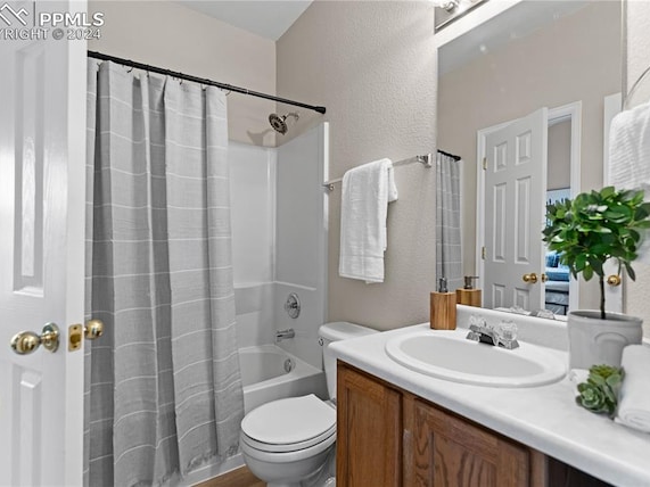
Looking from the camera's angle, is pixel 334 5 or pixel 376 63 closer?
pixel 376 63

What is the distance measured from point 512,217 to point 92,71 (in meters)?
1.86

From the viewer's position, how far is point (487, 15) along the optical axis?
125 cm

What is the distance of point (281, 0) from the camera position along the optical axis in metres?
2.26

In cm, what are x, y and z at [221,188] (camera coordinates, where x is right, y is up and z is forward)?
(-56, 30, 190)

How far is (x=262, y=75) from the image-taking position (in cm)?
269

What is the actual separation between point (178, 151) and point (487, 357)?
5.48ft

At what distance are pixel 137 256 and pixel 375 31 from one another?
5.24ft

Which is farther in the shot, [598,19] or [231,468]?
[231,468]

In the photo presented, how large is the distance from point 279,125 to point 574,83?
1760mm

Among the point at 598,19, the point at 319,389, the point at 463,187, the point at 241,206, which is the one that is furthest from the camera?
the point at 241,206

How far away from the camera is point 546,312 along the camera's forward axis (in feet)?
3.61

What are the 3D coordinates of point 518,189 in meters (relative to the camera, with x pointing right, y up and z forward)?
(0.64, 0.18, 1.18)

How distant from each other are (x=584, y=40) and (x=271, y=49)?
2266 mm

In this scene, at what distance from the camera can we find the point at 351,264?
173 cm

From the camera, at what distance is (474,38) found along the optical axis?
129cm

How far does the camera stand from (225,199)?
74.9 inches

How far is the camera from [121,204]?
1.65m

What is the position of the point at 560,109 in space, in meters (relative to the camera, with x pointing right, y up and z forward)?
(0.71, 0.40, 1.07)

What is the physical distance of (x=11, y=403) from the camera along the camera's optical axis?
34.2 inches

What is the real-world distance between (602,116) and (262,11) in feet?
7.23

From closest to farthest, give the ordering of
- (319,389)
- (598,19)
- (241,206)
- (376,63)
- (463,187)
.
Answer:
(598,19)
(463,187)
(376,63)
(319,389)
(241,206)

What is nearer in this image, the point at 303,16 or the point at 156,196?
the point at 156,196
